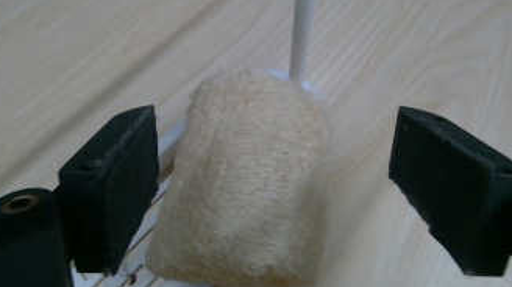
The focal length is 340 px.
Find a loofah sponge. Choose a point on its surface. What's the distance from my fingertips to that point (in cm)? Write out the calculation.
Where the fingertips would meet: pixel (274, 128), depth ≈ 11.4 cm
Loofah sponge: pixel (236, 236), depth ≈ 10.1 cm
Forward = object depth − fingertip depth = 10.1 − 11.4 = -1.3 cm
Right of the fingertips ≈ -1.2 cm
Down from the fingertips ≈ 3.1 cm
Straight-line distance = √(forward² + right² + down²) = √((-1.3)² + (-1.2)² + 3.1²) = 3.6 cm
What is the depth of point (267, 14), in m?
0.237
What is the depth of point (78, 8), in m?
0.249
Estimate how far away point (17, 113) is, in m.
0.204
